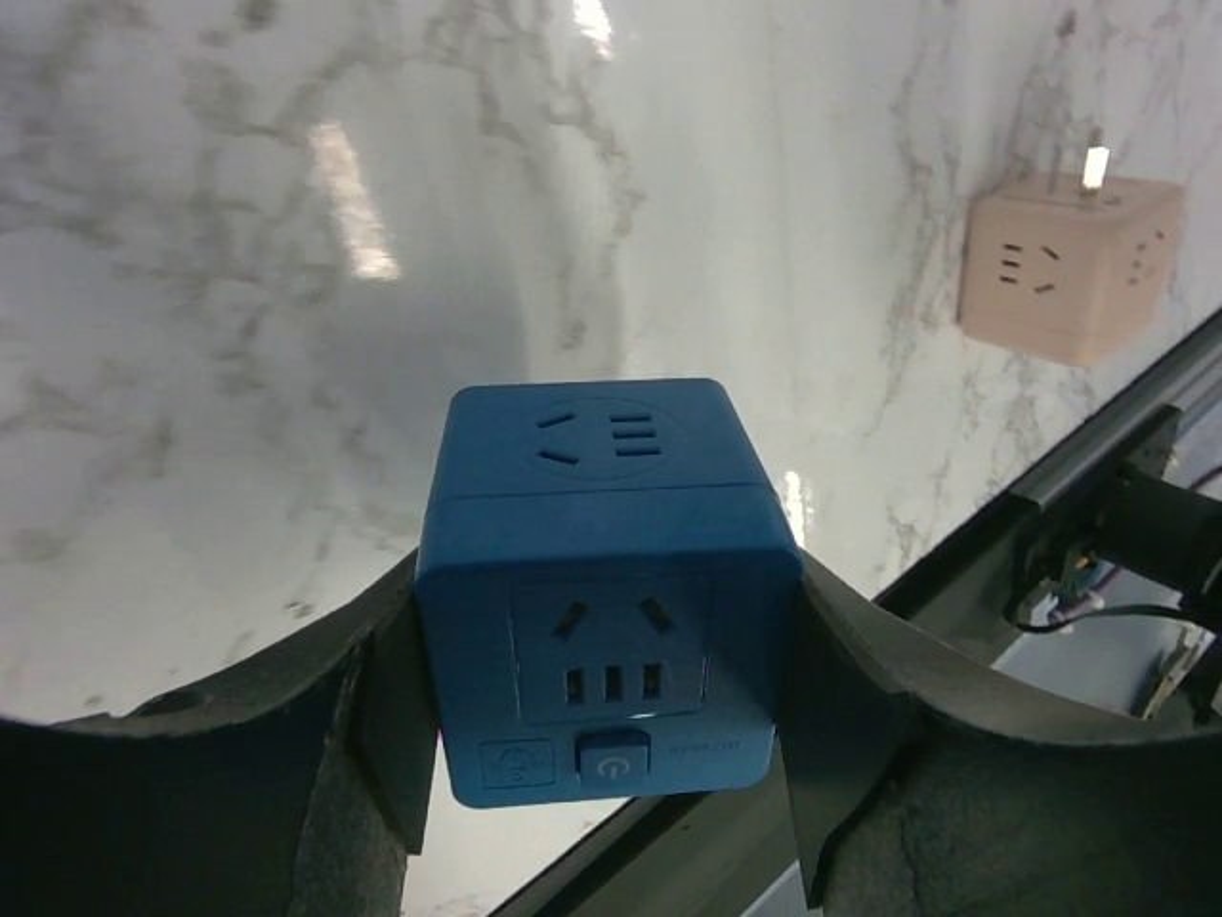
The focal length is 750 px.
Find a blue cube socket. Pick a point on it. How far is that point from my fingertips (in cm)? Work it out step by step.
Where the fingertips would meet: pixel (612, 555), depth ≈ 14.9 cm
Blue cube socket: pixel (608, 574), depth ≈ 10.9 cm
Forward = object depth - fingertip depth = 10.9 - 14.9 = -4.0 cm
Right of the fingertips ≈ 0.0 cm
Down from the fingertips ≈ -0.2 cm
Total distance = sqrt(forward^2 + right^2 + down^2) = sqrt((-4.0)^2 + 0.0^2 + (-0.2)^2) = 4.0 cm
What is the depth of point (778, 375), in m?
0.258
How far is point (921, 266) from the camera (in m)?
0.286
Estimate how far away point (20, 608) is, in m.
0.145
